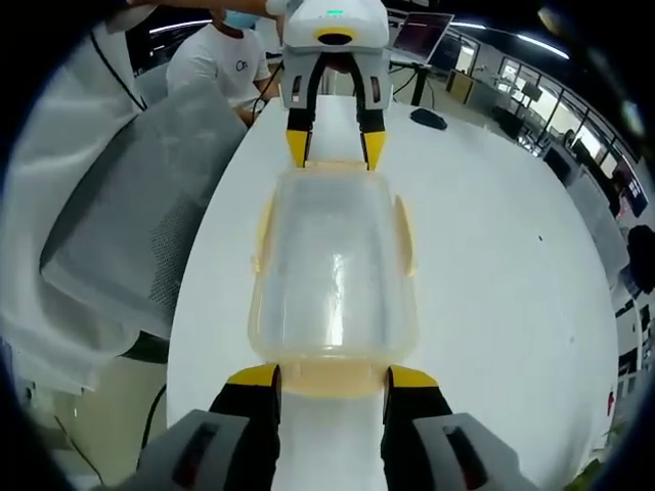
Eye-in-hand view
(1) Looking at this photo, what's the depth of the mouse at (428,118) (inches)? Tell me briefly.
Solution: Roughly 16.6 in.
(2) In three-dimensional space, how far apart are the mouse at (428,118) and point (448,324) (inches)? Tell me briefly.
Solution: 19.8 in or so.
(3) the depth at point (345,154) (inches)? Tell me briefly.
Solution: Close to 13.0 in.
(4) what depth is point (278,362) at
Use inches. Tell me briefly.
Solution: About 4.2 in.
(5) Point (425,263) and point (320,168): distance (inches)? Tell me briefly.
Solution: Looks like 6.2 in.
(6) Camera distance of point (313,366) (inches)? Tell me briefly.
Solution: Around 4.2 in.
